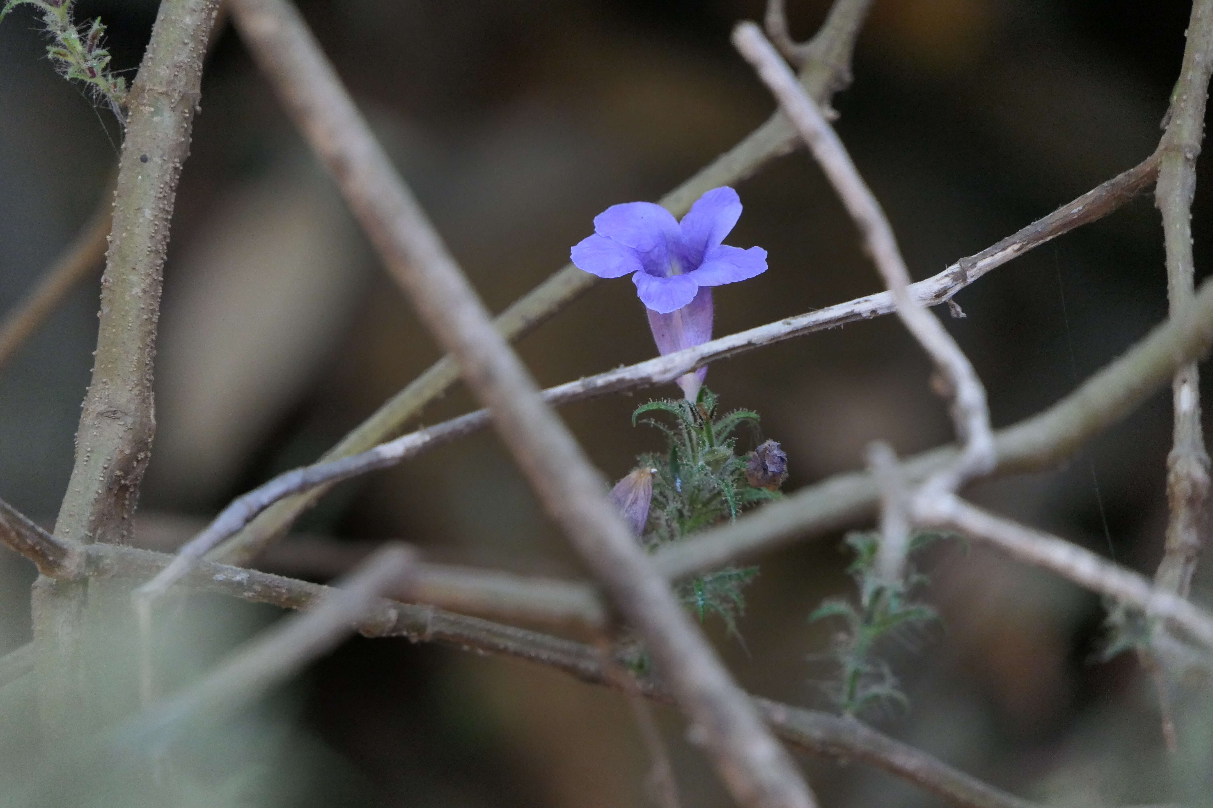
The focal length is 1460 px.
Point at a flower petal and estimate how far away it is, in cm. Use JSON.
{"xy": [638, 226], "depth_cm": 24.5}
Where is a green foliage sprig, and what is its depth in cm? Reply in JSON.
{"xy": [700, 492], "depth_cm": 21.8}
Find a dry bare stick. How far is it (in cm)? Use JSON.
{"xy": [679, 360], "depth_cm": 20.5}
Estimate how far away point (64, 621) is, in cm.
20.4
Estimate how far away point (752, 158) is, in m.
0.272
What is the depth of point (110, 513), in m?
0.221
